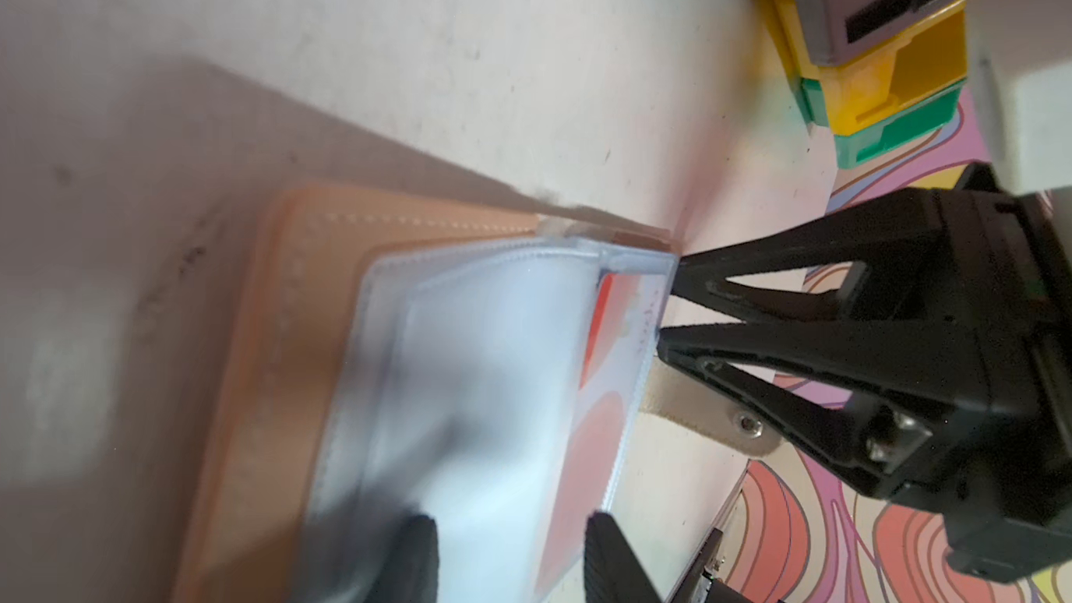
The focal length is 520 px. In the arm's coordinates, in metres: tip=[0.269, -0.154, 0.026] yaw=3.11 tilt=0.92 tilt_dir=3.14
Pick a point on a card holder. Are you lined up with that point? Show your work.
Card holder: pixel (276, 357)
Where the gripper would land if lowered vertically: (461, 518)
Gap right in the picture ~ -0.027 m
Gap up in the picture ~ 0.049 m
Picture right, in the arm's axes = (cos(yaw), sin(yaw)) = (cos(3.11), sin(3.11)) = (-1.000, 0.032)
Picture up, in the arm's axes = (-sin(yaw), cos(yaw)) = (-0.032, -1.000)
Move = gap right * picture right + gap up * picture up = -0.027 * (-1.000, 0.032) + 0.049 * (-0.032, -1.000) = (0.025, -0.050) m
Goal = tip + move = (0.269, -0.154) + (0.025, -0.050) = (0.294, -0.204) m
Distance to move = sqrt(0.025**2 + (-0.050)**2) = 0.056 m
Lined up (within 0.02 m)? 0.056 >= 0.02, so no
